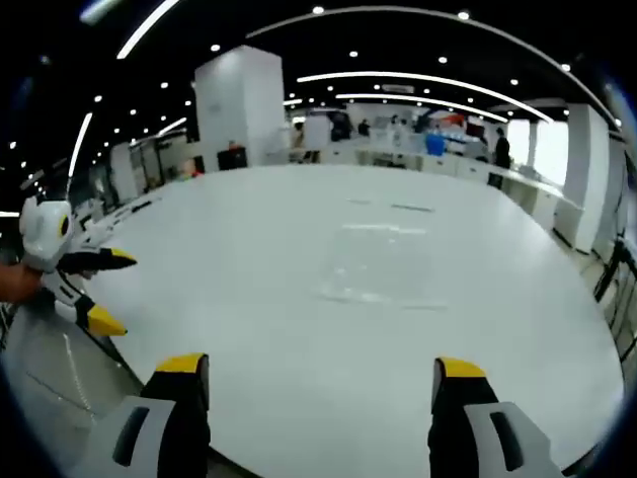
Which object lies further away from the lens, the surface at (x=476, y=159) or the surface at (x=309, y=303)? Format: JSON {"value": "surface at (x=476, y=159)"}
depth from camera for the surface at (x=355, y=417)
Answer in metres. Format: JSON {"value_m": 0.125}
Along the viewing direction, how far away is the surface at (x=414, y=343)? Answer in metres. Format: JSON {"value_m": 0.184}
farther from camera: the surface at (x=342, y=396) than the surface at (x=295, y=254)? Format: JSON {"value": false}
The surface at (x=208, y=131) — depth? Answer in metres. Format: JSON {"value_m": 2.433}
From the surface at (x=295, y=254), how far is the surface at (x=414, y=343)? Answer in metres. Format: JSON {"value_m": 0.229}
